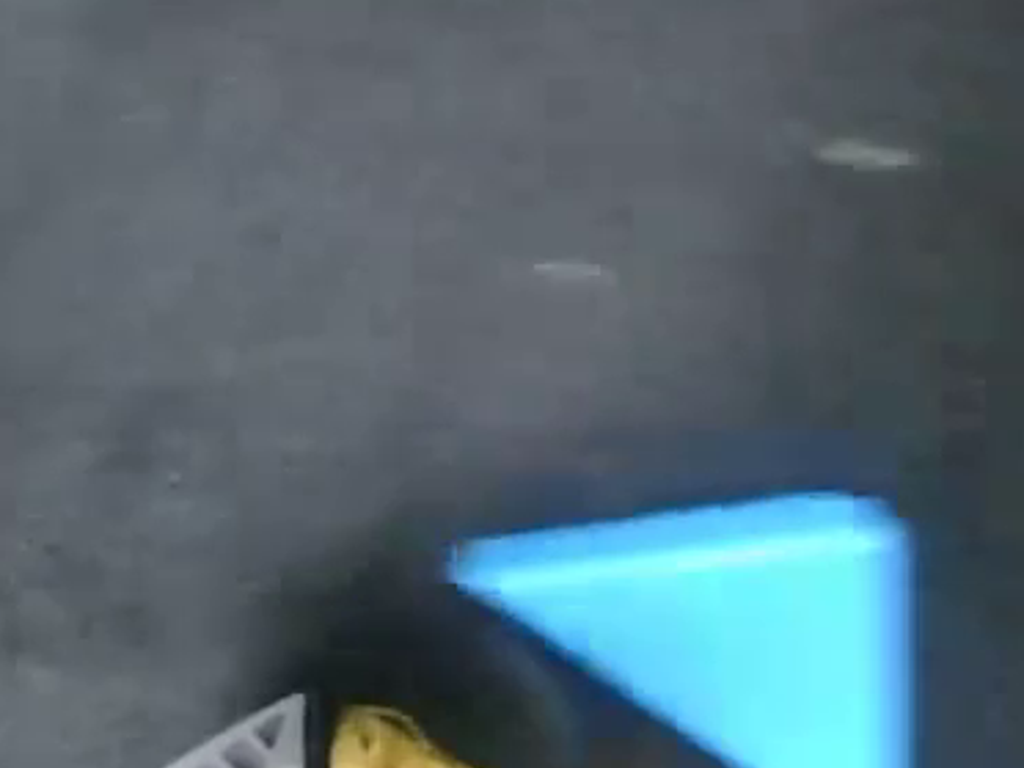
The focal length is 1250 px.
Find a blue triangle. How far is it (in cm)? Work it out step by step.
Location: (744, 640)
Endpoints: (670, 726), (825, 492)
Size in the image = sqrt((825 - 670)^2 + (726 - 492)^2) = 281 px
Physical size ≈ 2.8 cm
Depth = focal length * physical size / size in the image = 1250 * 2.8 / 281 = 12.5 cm
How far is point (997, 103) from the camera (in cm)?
10.1
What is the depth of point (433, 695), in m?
0.128
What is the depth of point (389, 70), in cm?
10.2
